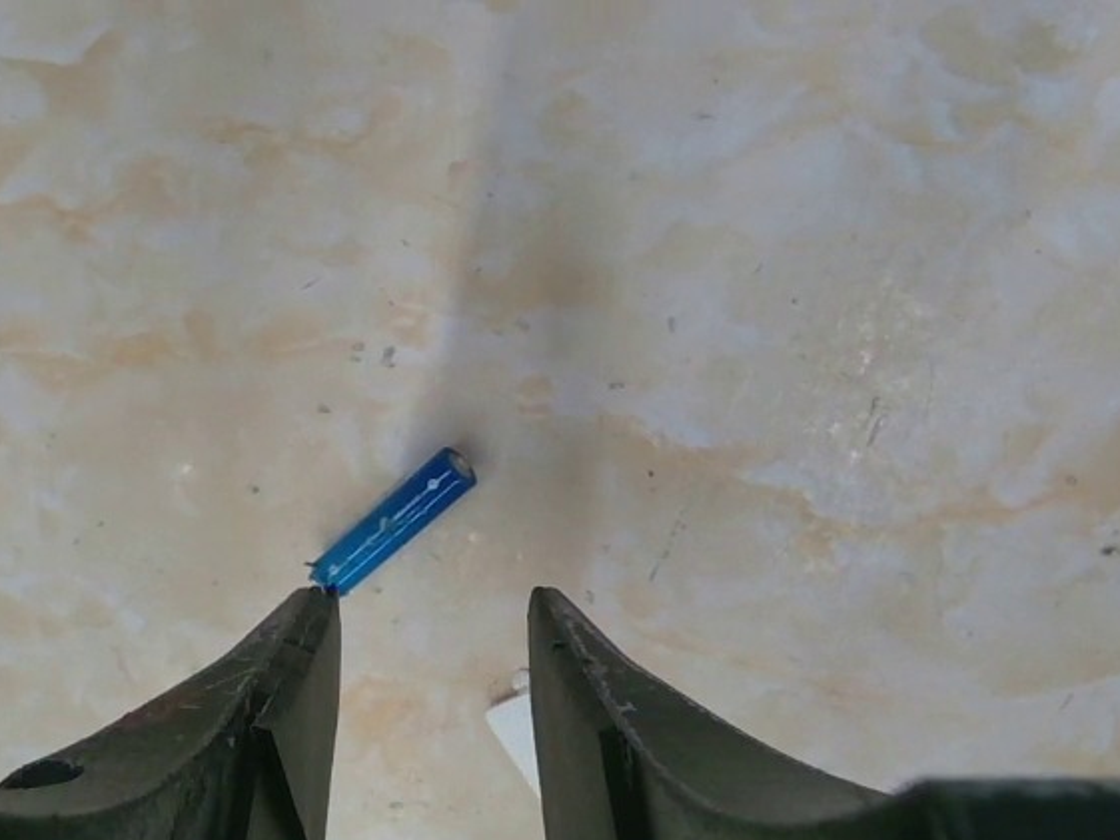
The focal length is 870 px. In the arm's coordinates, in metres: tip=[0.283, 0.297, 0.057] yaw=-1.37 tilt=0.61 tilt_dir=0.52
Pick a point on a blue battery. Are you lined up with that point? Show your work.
Blue battery: pixel (442, 479)
Going straight down, the gripper lands at: (472, 525)
Error right in the picture: about -0.006 m
Error up in the picture: about 0.010 m
Picture right, in the arm's axes = (cos(yaw), sin(yaw)) = (cos(-1.37), sin(-1.37)) = (0.199, -0.980)
Picture up, in the arm's axes = (-sin(yaw), cos(yaw)) = (0.980, 0.199)
Move = error right * picture right + error up * picture up = -0.006 * (0.199, -0.980) + 0.010 * (0.980, 0.199) = (0.009, 0.008) m
New position = tip + move = (0.283, 0.297) + (0.009, 0.008) = (0.292, 0.305) m
Distance to move = sqrt(0.009^2 + 0.008^2) = 0.012 m
Lined up (within 0.02 m)? 0.012 < 0.02, so yes
